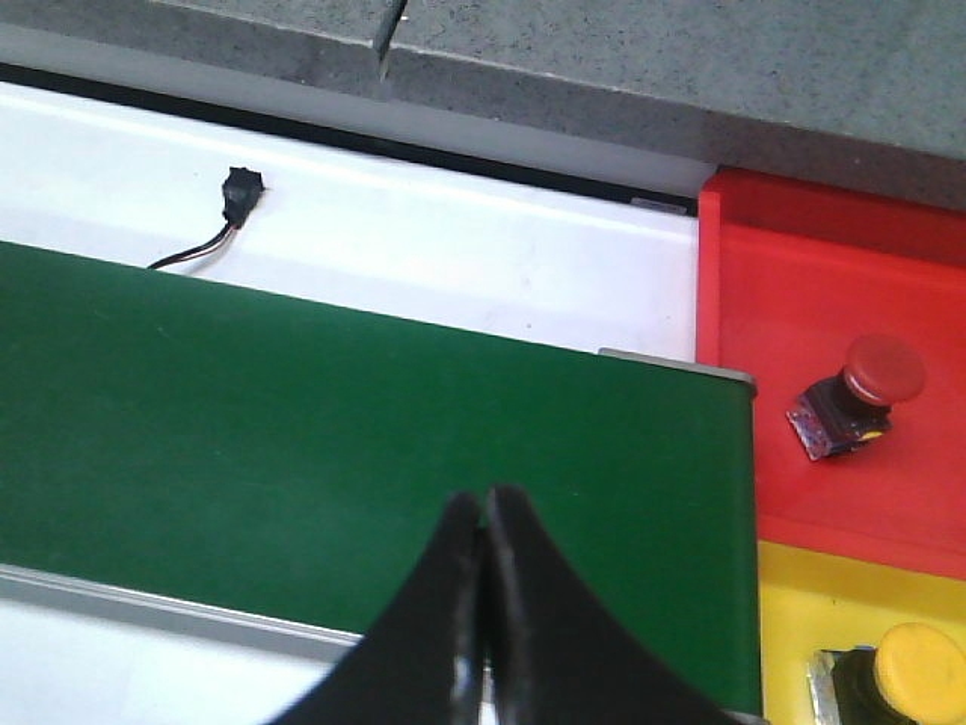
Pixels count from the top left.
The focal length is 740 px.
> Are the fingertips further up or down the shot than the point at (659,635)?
Up.
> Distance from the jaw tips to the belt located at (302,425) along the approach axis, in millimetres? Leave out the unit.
199
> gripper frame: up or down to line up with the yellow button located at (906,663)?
down
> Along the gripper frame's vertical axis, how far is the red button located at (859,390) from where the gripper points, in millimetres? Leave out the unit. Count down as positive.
79
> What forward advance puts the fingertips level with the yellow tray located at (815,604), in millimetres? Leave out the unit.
210
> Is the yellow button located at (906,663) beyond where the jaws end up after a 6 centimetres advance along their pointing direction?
Yes.
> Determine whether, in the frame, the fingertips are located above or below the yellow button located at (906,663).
Above.
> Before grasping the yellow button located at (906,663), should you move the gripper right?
Yes.
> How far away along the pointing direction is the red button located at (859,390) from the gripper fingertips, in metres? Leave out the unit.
0.241
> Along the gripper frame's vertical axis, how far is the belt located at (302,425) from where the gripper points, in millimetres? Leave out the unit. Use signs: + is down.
79
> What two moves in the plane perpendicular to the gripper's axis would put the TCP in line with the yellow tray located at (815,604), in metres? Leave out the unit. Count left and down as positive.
(-0.165, 0.183)
